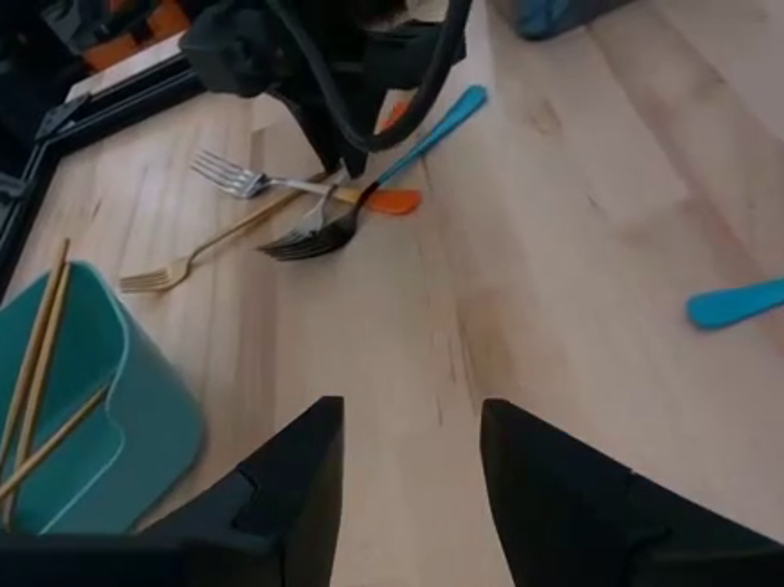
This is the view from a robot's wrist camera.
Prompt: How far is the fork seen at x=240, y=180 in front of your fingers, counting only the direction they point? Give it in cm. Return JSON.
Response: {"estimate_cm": 38.8}

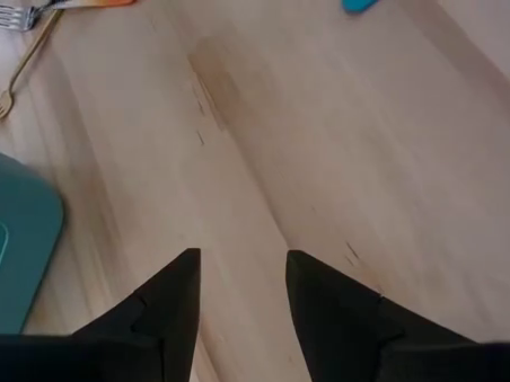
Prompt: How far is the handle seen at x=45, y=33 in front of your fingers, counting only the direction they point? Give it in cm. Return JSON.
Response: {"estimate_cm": 30.3}

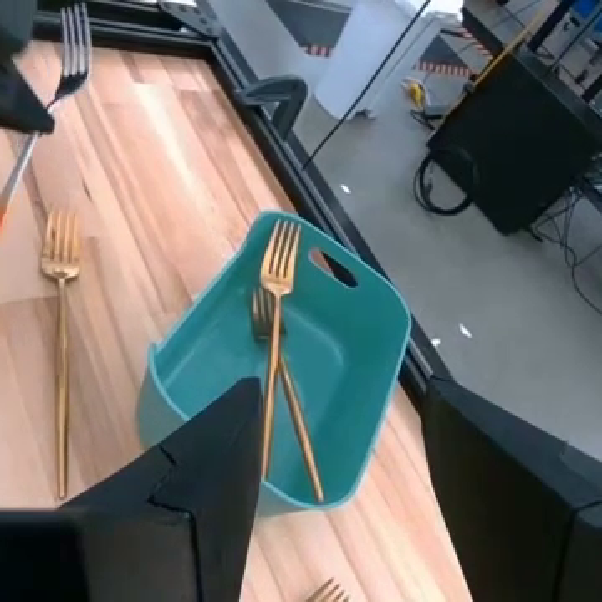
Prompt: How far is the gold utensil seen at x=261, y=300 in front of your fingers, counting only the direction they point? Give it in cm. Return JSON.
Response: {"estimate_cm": 30.5}

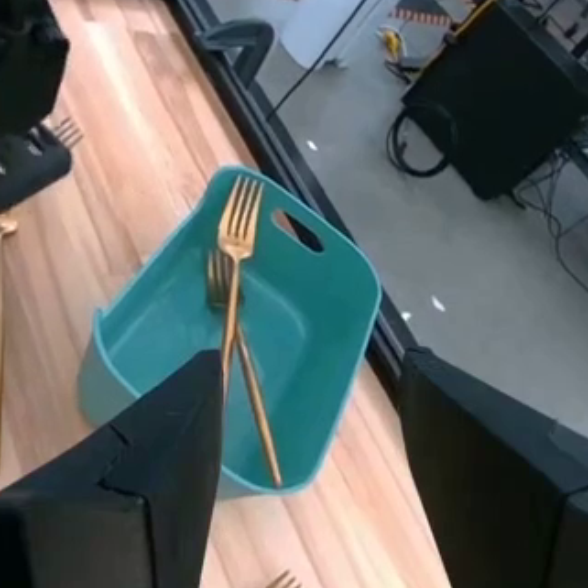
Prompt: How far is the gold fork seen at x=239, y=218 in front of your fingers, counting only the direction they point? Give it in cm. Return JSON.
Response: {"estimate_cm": 32.0}

